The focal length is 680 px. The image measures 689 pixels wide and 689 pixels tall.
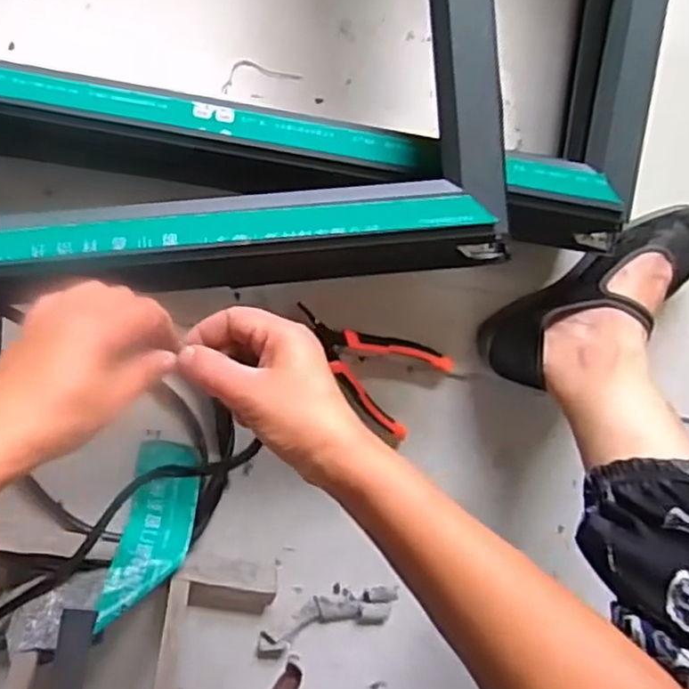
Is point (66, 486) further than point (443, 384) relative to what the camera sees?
No

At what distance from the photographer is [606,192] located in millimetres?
602

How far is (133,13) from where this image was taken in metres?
0.61

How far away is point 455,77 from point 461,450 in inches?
16.18

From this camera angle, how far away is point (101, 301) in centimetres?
37.7

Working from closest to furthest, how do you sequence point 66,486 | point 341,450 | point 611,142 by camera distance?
point 341,450 → point 611,142 → point 66,486

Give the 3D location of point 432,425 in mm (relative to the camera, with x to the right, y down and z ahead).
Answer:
(83, 79, 747)

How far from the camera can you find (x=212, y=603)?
2.324ft

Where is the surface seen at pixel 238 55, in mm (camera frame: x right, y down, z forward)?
(-106, -290, 641)

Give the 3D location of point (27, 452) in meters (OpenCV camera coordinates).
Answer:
(-0.159, 0.053, 0.324)

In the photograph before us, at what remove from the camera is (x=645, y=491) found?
0.54m

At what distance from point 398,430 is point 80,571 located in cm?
34.0

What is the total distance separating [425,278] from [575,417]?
0.686 feet

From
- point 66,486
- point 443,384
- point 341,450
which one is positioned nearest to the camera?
point 341,450

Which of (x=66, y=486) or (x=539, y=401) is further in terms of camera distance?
(x=539, y=401)

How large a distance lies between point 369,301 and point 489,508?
25.5 centimetres

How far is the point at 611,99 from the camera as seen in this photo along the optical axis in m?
0.60

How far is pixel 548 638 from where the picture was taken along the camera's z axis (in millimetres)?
354

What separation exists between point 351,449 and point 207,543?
1.239 feet

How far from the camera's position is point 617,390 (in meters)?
0.62

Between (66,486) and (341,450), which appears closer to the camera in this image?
(341,450)

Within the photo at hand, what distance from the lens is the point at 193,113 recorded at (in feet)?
1.68

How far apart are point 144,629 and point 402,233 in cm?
49.9
